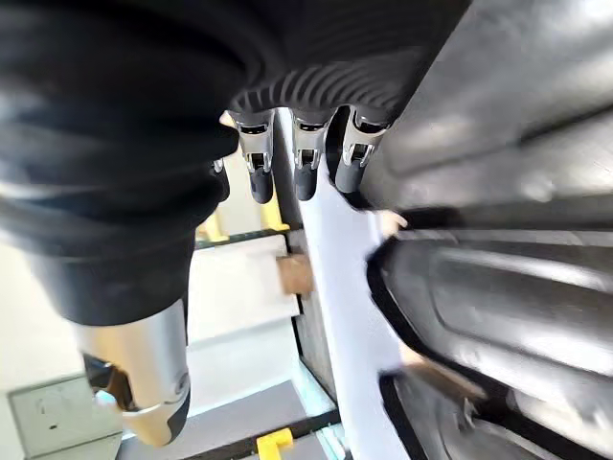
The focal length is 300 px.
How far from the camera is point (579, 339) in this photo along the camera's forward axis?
0.469 ft

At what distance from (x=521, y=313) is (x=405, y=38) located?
167mm

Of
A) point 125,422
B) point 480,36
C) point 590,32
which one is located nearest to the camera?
point 125,422

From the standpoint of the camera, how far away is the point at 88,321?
2.57 inches

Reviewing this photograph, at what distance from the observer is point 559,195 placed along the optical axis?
0.14m

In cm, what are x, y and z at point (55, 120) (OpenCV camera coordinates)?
(-3.5, -1.8, 4.5)

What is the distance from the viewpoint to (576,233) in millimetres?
137

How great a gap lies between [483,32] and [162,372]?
191mm

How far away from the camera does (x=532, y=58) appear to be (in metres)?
0.13

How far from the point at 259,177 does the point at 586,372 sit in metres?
0.19

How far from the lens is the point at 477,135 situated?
16.3cm

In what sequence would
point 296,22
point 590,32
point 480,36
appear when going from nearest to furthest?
point 296,22, point 590,32, point 480,36

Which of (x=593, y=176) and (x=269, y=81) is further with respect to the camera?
(x=593, y=176)

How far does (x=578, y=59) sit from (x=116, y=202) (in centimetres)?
16.7

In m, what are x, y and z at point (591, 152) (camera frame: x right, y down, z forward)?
(0.121, -0.037, 0.121)

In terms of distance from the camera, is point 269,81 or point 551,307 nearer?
point 269,81

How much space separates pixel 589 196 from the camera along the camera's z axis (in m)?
0.13

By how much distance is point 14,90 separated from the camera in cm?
4.2

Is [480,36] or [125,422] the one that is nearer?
[125,422]

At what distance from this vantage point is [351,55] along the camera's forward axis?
0.06 metres

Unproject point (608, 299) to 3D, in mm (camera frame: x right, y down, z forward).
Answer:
(137, 24, 129)

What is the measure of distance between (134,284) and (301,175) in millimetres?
102
